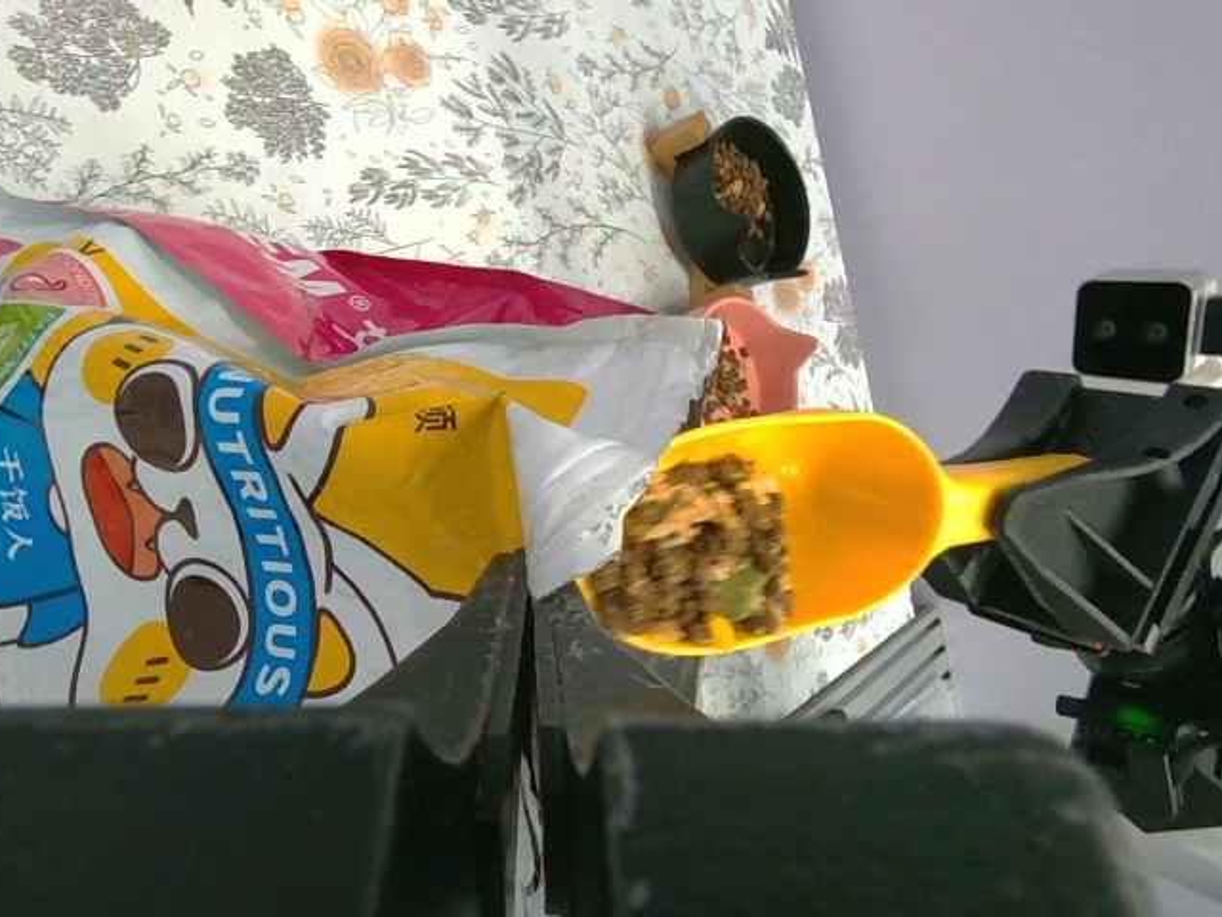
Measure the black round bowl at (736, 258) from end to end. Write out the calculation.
True size ≈ 12.4 cm
Opposite edges: (730, 122), (748, 281)
Apparent size = √((748 − 730)² + (281 − 122)²) = 160 px
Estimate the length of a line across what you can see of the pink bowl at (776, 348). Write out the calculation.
True size ≈ 8.9 cm
Opposite edges: (738, 297), (797, 391)
Apparent size = √((797 − 738)² + (391 − 297)²) = 111 px
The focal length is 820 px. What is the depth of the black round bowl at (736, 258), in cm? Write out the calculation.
Depth = focal length × true size ÷ apparent size = 820 × 12.4 ÷ 160 = 63.5 cm
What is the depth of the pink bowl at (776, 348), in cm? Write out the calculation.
Depth = focal length × true size ÷ apparent size = 820 × 8.9 ÷ 111 = 65.7 cm
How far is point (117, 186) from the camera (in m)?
0.39
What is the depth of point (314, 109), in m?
0.46
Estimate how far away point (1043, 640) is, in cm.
30.8
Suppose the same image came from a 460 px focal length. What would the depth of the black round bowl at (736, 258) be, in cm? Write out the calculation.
Depth = focal length × true size ÷ apparent size = 460 × 12.4 ÷ 160 = 35.6 cm
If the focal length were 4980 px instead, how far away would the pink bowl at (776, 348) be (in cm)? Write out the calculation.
Depth = focal length × true size ÷ apparent size = 4980 × 8.9 ÷ 111 = 399.3 cm
